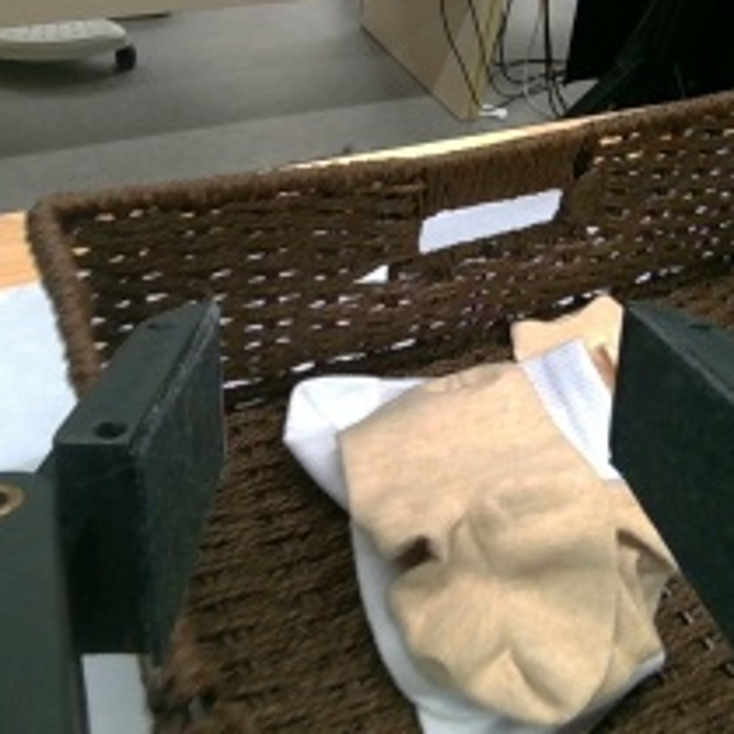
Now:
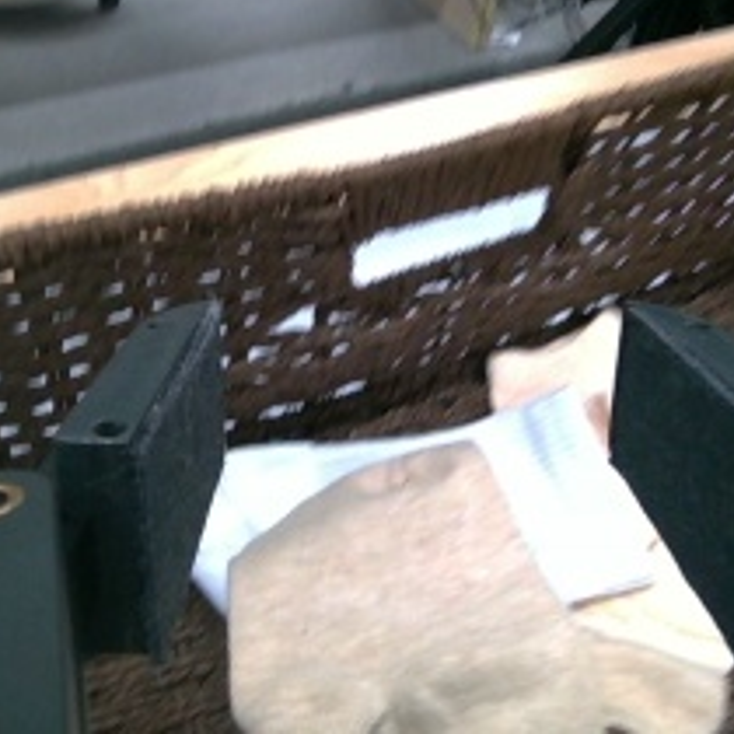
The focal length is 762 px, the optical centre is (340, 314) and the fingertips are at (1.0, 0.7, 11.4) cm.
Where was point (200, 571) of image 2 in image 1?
[301, 455]
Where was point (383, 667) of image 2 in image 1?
[459, 489]
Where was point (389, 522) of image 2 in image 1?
[455, 407]
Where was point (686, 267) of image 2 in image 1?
[666, 268]
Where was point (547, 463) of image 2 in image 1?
[562, 396]
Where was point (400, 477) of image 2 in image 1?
[457, 384]
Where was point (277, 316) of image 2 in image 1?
[363, 270]
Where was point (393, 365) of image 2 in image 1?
[436, 326]
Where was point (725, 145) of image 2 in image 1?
[694, 165]
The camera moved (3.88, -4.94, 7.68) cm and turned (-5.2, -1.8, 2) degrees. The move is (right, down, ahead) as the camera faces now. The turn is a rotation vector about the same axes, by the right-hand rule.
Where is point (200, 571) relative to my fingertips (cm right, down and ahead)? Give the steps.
In image 1: (301, 455)
Lens distortion: small
Corrected for the turn = (301, 455) rotated by (5.2, 1.8, -2) degrees = (329, 385)
Shift in y = 385 - 571 = -186 px
Pixels from centre = 385 - 314 = 71 px
Depth = (focal length · move down - pixels from centre · move ahead) / shift = (762 · (-4.94) - 71 · 7.68) / (-186) = (-3764.28 - 545.28) / (-186) = -4309.56 / (-186) = 23.2 cm
Right of the camera = (x - centre x) · depth / focal length = (200 - 340) · 23.2 / 762 = -4.3 cm
Down from the camera = (y - centre y) · depth / focal length = (571 - 314) · 23.2 / 762 = 7.8 cm
From the fingertips = (right, down, depth) - fingertips = (-4.3, 7.8, 23.2) - (1.0, 0.7, 11.4) = (-5.3, 7.1, 11.8) cm
Is that point where the fingertips would close? no
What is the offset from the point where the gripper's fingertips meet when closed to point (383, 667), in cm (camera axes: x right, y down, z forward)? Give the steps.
In image 1: (459, 489)
Lens distortion: small
Corrected for the turn = (459, 489) rotated by (5.2, 1.8, -2) degrees = (486, 414)
Shift in y = 414 - 667 = -253 px
Pixels from centre = 414 - 314 = 100 px
Depth = (focal length · move down - pixels from centre · move ahead) / shift = (762 · (-4.94) - 100 · 7.68) / (-253) = (-3764.28 - 768) / (-253) = -4532.28 / (-253) = 17.9 cm
Right of the camera = (x - centre x) · depth / focal length = (383 - 340) · 17.9 / 762 = 1.0 cm
Down from the camera = (y - centre y) · depth / focal length = (667 - 314) · 17.9 / 762 = 8.3 cm
From the fingertips = (right, down, depth) - fingertips = (1.0, 8.3, 17.9) - (1.0, 0.7, 11.4) = (0.0, 7.6, 6.5) cm
Is that point where the fingertips would close? no
